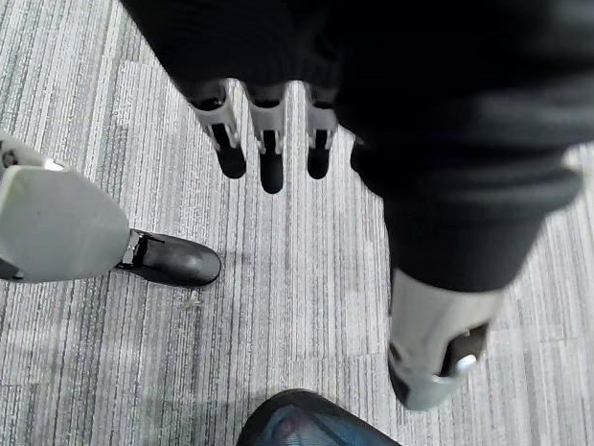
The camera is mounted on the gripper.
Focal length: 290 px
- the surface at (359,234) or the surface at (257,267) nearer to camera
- The surface at (257,267)
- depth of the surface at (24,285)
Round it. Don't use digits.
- Thirty-nine centimetres
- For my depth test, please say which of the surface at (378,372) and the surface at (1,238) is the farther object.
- The surface at (378,372)
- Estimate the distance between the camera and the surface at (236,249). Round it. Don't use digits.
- Forty-seven centimetres
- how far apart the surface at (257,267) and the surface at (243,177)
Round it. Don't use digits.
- Sixteen centimetres
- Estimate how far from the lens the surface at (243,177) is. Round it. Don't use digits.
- Fifty centimetres
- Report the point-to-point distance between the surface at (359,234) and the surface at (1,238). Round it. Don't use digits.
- Fifty centimetres
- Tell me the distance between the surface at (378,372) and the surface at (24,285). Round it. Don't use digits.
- Fifty-five centimetres
